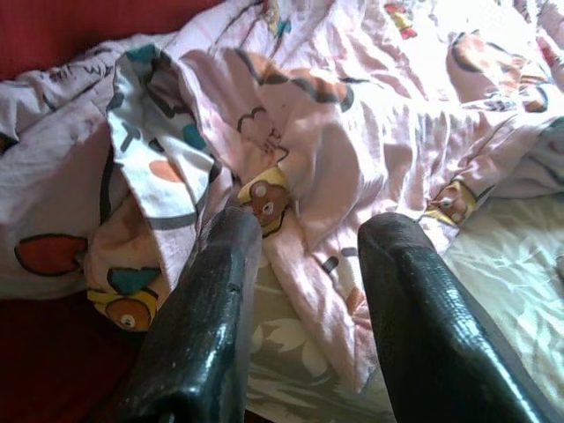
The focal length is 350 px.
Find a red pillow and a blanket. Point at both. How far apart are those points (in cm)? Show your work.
Red pillow: pixel (44, 33), depth ~ 33.9 cm
Blanket: pixel (330, 115), depth ~ 32.8 cm
Gap in the image plane ~ 28.5 cm
Depth gap = 33.9 - 32.8 = 1.1 cm
Straight-line distance = sqrt(gap in the image plane**2 + depth gap**2) = sqrt(28.5**2 + 1.1**2) = 28.5 cm
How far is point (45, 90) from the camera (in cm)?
33.8
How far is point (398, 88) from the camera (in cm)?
52.6
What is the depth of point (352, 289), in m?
0.331
